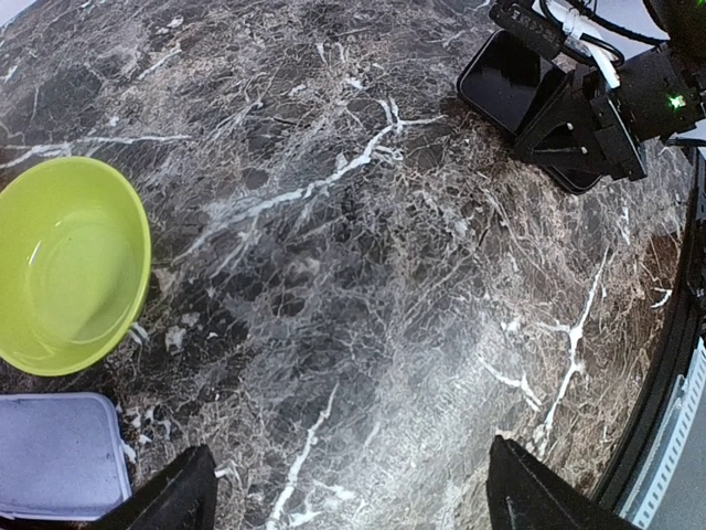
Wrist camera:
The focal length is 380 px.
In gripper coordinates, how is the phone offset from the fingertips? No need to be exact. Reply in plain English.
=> Estimate: 13 cm to the right, 12 cm up and 25 cm forward.
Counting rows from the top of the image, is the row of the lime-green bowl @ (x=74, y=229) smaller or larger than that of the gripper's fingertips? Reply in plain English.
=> The row number is smaller for the lime-green bowl @ (x=74, y=229).
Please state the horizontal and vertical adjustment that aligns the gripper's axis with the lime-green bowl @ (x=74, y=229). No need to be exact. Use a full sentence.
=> The gripper should go 16 cm to the left and 3 cm up.
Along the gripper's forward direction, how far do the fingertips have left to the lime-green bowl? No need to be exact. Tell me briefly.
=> Estimated 12 cm.
